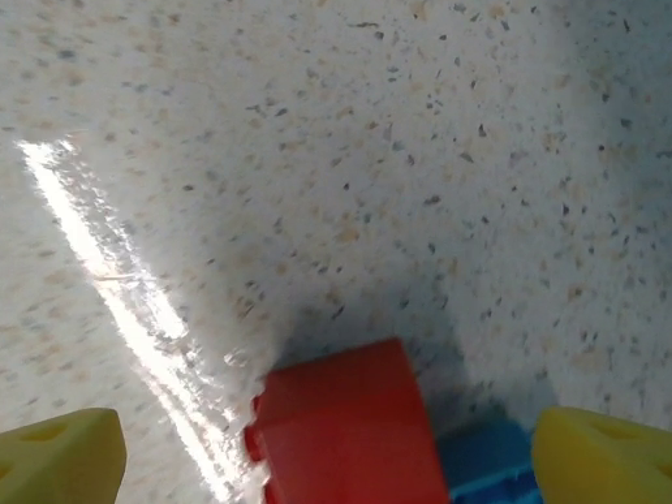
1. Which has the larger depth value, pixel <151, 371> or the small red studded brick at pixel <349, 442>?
Pixel <151, 371>.
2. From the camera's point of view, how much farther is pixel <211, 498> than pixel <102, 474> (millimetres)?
67 mm.
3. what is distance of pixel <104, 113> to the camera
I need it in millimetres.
131 mm.
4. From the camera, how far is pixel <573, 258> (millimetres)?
140 mm.
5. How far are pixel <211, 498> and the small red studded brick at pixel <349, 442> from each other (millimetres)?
63 mm.
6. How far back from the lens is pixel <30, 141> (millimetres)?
132 mm.
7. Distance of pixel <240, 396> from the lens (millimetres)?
146 mm.
